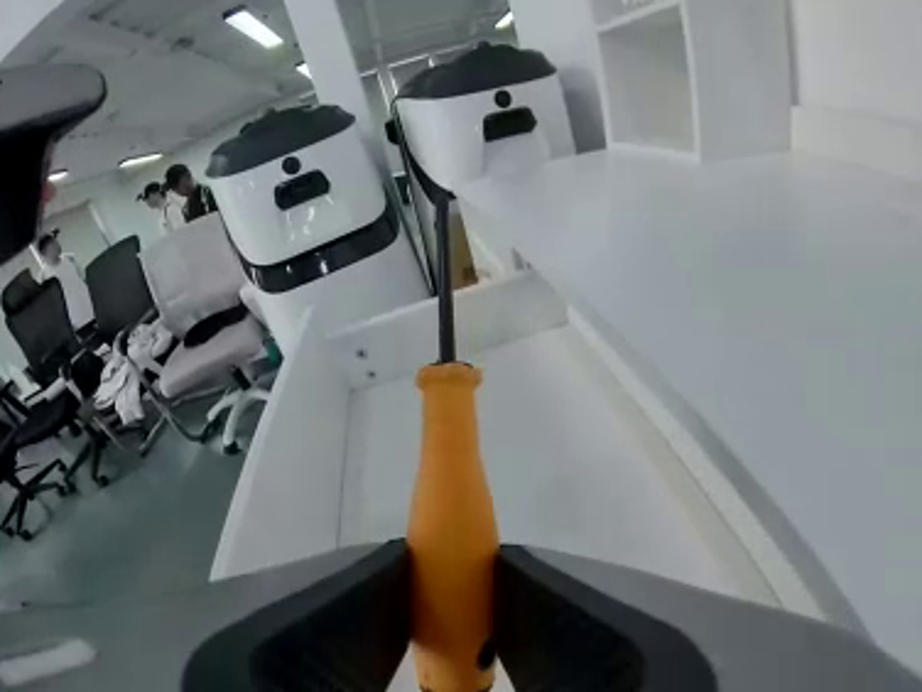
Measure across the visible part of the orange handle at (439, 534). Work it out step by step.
True size ≈ 2.5 cm
Opposite edges: (408, 534), (496, 534)
Size in pixels = 496 − 408 = 88 px
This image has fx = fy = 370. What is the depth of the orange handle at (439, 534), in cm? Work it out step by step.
Distance from the camera = focal length × true size ÷ size in pixels = 370 × 2.5 ÷ 88 = 10.5 cm
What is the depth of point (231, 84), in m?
3.61
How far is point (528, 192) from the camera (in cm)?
53.1
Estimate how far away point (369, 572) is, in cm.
8.5
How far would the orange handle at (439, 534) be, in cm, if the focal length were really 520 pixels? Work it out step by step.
Distance from the camera = focal length × true size ÷ size in pixels = 520 × 2.5 ÷ 88 = 14.8 cm
